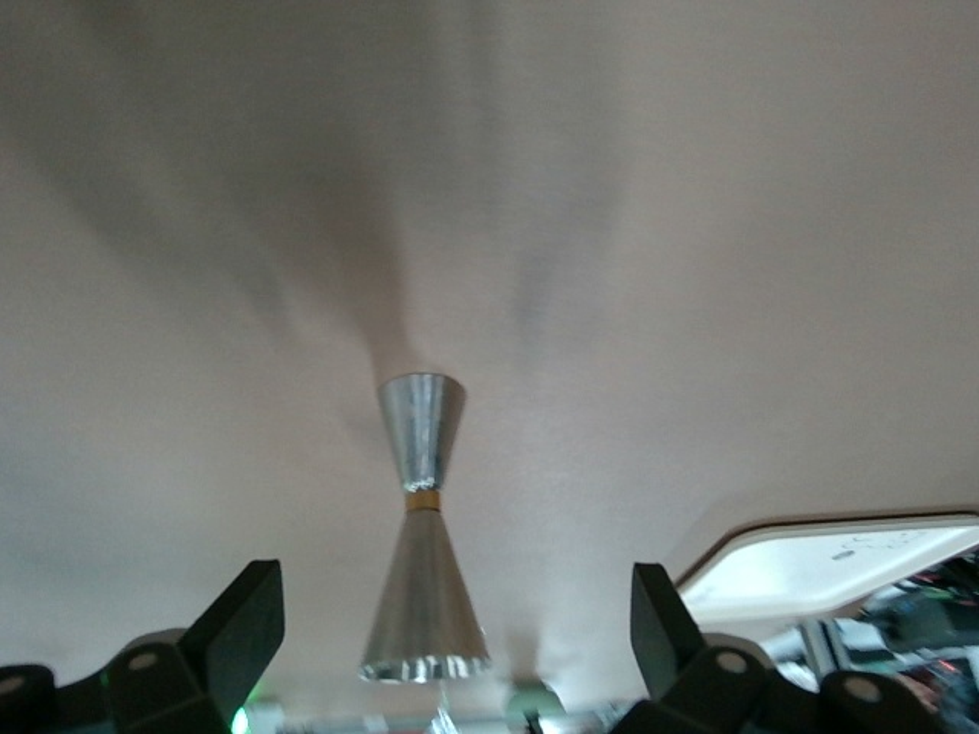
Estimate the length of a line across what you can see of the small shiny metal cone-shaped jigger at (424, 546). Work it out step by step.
Physical size ≈ 11.9 cm
Edge pixels: (424, 373), (424, 681)
Size in pixels = 681 − 373 = 308 px
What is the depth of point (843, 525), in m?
0.459
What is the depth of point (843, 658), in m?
0.783
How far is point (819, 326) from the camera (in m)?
0.245
